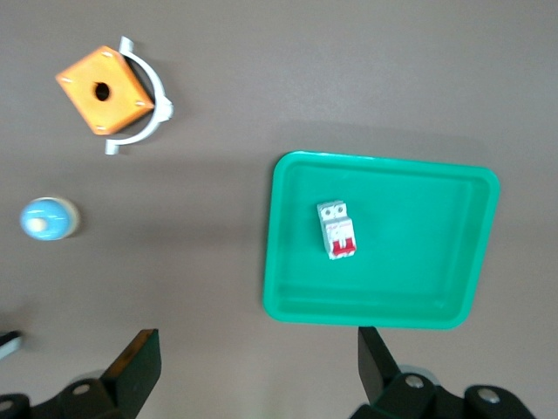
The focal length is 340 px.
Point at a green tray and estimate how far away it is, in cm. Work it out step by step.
Pixel: (421, 216)
Edge pixels: (269, 234), (484, 251)
Size in the image = sqrt((484 - 269)^2 + (251 - 234)^2) = 216 px
Actual size ≈ 32.8 cm
Distance = focal length * actual size / size in the image = 340 * 32.8 / 216 = 51.6 cm
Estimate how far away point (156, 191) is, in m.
0.49
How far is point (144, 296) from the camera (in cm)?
53.1
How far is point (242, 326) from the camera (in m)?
0.55
